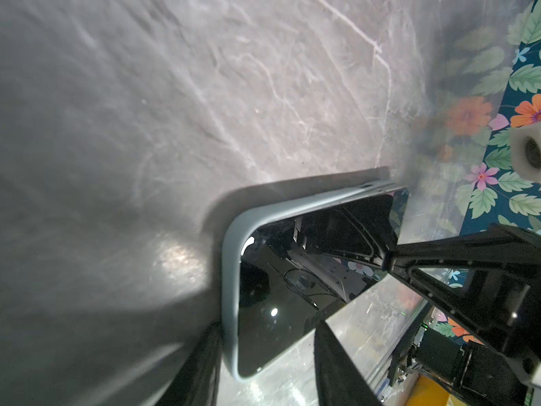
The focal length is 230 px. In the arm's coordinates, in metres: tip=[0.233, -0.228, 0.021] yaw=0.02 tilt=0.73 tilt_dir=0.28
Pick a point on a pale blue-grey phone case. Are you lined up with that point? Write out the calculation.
Pale blue-grey phone case: pixel (232, 267)
Where the gripper would land if lowered straight down: (259, 328)
Error right in the image ≈ -0.010 m
Error up in the image ≈ 0.031 m
Image right, in the arm's axes = (cos(yaw), sin(yaw)) = (cos(0.02), sin(0.02)) = (1.000, 0.020)
Image up, in the arm's axes = (-sin(yaw), cos(yaw)) = (-0.020, 1.000)
Move = error right · image right + error up · image up = -0.010 · (1.000, 0.020) + 0.031 · (-0.020, 1.000) = (-0.011, 0.031) m
Goal = tip + move = (0.233, -0.228) + (-0.011, 0.031) = (0.222, -0.197) m
Length of the move = √((-0.011)² + 0.031²) = 0.033 m
Lined up (within 0.02 m)? 0.033 ≥ 0.02, so no
